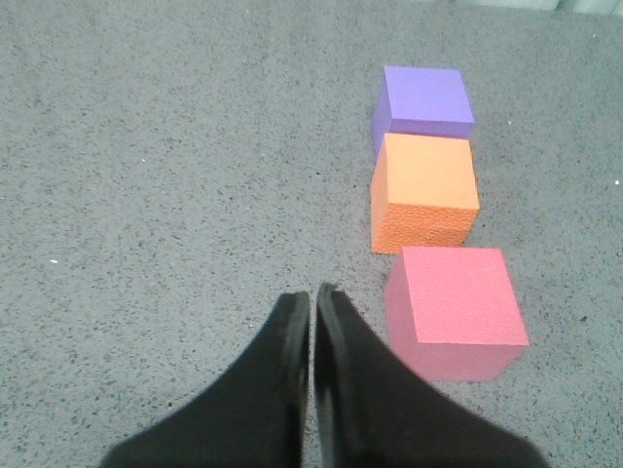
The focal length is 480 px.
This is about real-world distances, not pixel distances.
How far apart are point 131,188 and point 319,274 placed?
0.16 meters

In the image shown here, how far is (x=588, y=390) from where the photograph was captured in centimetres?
29.6

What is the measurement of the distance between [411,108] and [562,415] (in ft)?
0.73

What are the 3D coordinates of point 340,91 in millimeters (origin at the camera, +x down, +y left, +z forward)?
(-115, -26, 452)

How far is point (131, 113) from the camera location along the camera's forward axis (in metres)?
0.41

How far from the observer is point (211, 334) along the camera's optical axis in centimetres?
29.9

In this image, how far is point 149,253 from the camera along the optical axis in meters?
0.33

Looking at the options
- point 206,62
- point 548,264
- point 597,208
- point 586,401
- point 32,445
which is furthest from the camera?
point 206,62

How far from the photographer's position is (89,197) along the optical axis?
1.169ft

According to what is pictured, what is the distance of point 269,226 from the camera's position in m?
0.35

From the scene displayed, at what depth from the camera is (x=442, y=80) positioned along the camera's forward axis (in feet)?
1.24

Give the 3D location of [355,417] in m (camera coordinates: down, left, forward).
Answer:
(0.029, -0.006, 0.068)

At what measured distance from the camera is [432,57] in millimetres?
495

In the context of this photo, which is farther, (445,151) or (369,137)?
(369,137)

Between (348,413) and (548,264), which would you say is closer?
(348,413)

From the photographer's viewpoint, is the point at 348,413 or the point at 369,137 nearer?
the point at 348,413

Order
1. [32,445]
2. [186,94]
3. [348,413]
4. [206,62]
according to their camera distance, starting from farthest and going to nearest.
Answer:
[206,62], [186,94], [32,445], [348,413]

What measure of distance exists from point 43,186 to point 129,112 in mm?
97

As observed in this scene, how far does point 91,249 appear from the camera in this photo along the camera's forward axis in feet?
1.08

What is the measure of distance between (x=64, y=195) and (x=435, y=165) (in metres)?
0.27

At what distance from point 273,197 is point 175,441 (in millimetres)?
312

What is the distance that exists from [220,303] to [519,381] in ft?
0.63

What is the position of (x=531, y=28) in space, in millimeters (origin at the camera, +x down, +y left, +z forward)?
(-206, -247, 542)
